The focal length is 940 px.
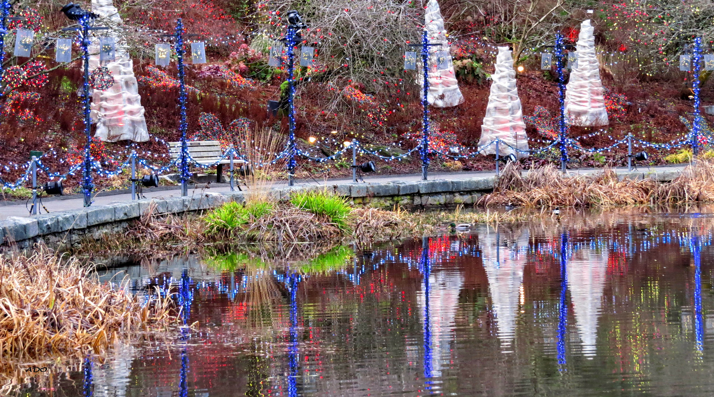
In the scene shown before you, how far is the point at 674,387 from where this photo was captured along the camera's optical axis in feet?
16.5

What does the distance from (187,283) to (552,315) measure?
3.54 meters

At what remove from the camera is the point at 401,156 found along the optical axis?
18547 mm

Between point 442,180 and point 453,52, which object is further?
point 453,52

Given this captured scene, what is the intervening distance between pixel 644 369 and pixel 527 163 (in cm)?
1619

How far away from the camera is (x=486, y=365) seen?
555 cm

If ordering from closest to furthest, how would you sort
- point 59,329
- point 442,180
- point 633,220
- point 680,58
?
point 59,329, point 633,220, point 442,180, point 680,58

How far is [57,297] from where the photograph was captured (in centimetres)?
643

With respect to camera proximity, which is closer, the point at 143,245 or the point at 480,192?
the point at 143,245

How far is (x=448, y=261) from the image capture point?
9.91m

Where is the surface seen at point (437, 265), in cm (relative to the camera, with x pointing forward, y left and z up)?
(966, -83, -69)

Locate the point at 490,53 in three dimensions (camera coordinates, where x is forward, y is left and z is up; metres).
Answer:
(27.50, -3.92, 4.25)

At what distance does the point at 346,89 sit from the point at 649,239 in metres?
10.9

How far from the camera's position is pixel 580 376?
5293 mm

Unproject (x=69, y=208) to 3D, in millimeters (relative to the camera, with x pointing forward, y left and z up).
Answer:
(11961, 3664, -133)

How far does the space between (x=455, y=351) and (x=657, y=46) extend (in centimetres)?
2391

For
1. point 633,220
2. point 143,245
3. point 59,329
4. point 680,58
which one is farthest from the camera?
point 680,58

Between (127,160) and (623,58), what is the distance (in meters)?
17.7

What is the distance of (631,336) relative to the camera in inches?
246

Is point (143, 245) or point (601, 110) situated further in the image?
point (601, 110)

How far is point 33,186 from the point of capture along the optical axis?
11.2 meters

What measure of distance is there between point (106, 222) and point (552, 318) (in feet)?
21.0

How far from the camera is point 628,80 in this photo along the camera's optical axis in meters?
28.4
